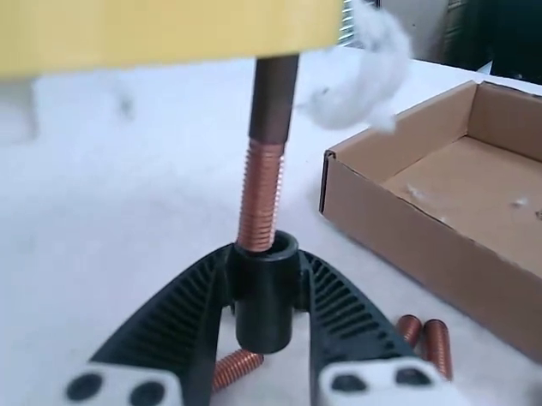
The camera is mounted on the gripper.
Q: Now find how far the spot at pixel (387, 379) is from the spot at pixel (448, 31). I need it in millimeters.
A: About 1100 millimeters.
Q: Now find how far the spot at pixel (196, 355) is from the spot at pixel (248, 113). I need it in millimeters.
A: About 295 millimeters.
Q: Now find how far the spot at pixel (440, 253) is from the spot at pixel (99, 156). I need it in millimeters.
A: About 256 millimeters.
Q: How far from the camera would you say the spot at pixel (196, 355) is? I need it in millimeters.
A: About 83 millimeters.
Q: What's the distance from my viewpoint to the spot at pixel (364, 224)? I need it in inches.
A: About 7.5 inches.
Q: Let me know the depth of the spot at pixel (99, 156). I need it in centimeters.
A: About 30.4 centimeters.
